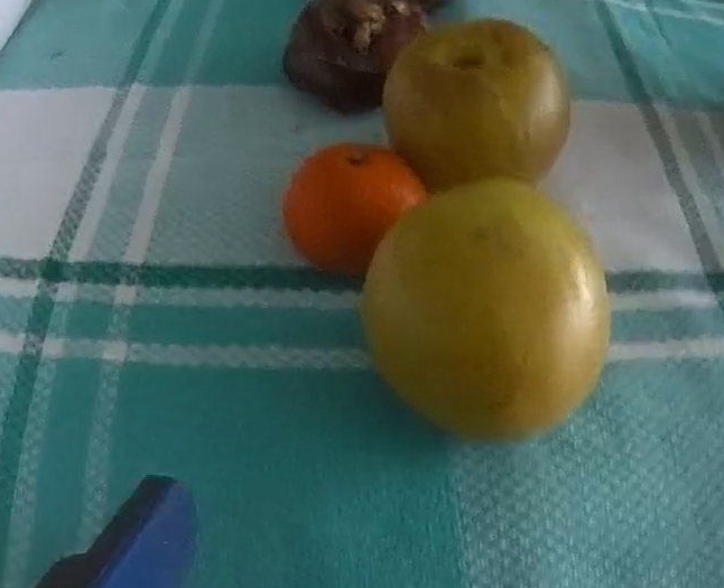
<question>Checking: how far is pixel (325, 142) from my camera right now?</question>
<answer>Approximately 203 mm.</answer>
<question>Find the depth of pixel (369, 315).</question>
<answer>Around 134 mm.</answer>
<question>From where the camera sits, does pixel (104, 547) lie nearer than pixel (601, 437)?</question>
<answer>Yep.</answer>
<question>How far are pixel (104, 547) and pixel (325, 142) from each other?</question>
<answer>Just about 140 mm.</answer>
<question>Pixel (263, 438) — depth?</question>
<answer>Its depth is about 147 mm.</answer>
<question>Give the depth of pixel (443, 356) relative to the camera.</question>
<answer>It's roughly 124 mm from the lens.</answer>
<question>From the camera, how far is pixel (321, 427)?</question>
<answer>It's 149 mm away.</answer>
